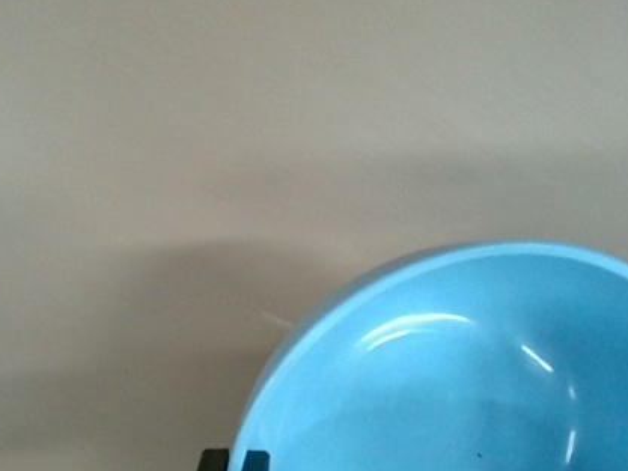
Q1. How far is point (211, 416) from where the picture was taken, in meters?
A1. 0.259

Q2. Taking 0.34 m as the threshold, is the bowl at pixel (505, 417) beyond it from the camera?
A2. nope

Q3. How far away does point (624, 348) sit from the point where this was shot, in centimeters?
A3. 16.6

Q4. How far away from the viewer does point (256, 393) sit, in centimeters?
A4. 14.1

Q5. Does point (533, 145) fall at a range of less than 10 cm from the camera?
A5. nope

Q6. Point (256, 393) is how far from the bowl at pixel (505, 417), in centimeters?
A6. 8.9

